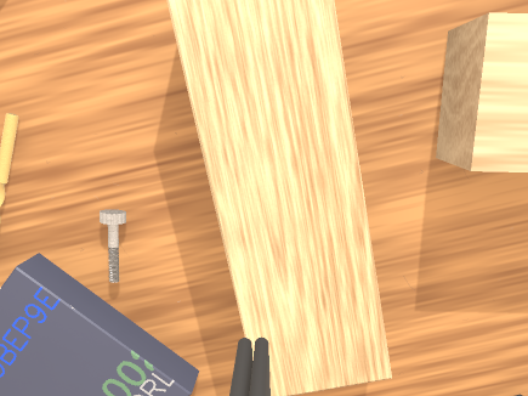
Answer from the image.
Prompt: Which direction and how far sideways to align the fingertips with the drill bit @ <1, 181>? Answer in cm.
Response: 12.2 centimeters to the left.

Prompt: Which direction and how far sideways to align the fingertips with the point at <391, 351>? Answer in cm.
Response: 6.4 centimeters to the right.

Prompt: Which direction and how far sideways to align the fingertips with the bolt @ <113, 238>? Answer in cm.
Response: 7.2 centimeters to the left.

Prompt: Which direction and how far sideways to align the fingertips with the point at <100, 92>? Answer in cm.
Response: 7.4 centimeters to the left.

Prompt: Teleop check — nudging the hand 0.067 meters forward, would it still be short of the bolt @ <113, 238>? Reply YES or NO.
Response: YES.

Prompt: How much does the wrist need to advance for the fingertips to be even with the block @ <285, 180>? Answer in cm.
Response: 7.4 centimeters.

